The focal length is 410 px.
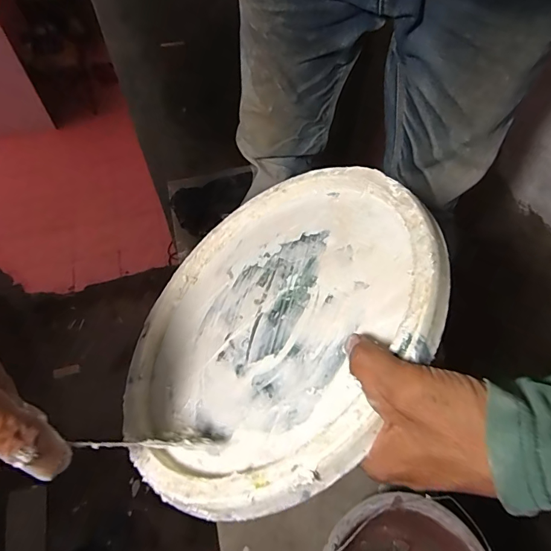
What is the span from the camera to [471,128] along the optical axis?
48.0 cm

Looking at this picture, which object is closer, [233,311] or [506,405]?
[506,405]

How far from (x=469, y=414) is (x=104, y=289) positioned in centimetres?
265.8

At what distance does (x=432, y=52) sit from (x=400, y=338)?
1.266 feet

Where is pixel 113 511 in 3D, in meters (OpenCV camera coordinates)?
(-0.758, 1.098, 2.032)

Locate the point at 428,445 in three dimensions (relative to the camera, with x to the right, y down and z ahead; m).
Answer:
(0.075, 0.083, 0.205)

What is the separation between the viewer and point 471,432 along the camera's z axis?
0.190 meters

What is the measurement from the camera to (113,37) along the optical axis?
113.5 centimetres

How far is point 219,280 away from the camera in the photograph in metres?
0.426

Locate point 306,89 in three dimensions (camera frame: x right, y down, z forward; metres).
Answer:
(0.043, -0.261, 0.550)

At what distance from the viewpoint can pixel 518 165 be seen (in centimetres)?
90.8

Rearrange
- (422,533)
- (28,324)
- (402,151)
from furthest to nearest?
(28,324) > (422,533) > (402,151)

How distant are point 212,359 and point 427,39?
0.432 m

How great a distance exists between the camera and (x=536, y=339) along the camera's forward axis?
86.4 cm

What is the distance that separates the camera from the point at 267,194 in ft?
1.429

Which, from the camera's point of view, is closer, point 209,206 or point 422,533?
point 422,533

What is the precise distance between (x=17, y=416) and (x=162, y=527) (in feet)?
6.317

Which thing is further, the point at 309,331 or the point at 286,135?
the point at 286,135

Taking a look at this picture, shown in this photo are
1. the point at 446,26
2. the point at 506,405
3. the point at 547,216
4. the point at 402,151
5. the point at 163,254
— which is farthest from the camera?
the point at 163,254

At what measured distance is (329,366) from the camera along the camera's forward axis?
0.917 ft

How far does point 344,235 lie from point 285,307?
0.262ft

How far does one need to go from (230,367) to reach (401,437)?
16.1cm

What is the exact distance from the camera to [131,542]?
194.0 centimetres
